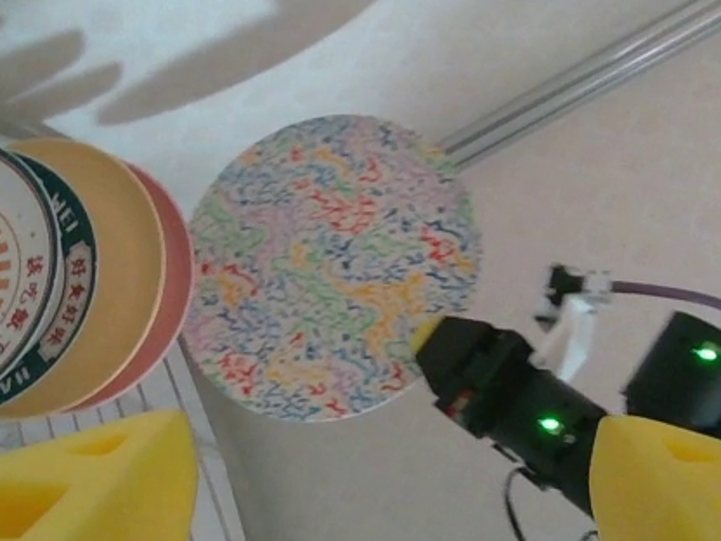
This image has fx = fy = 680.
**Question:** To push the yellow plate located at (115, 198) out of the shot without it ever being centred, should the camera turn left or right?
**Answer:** right

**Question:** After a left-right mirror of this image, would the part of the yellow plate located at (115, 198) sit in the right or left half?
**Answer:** right

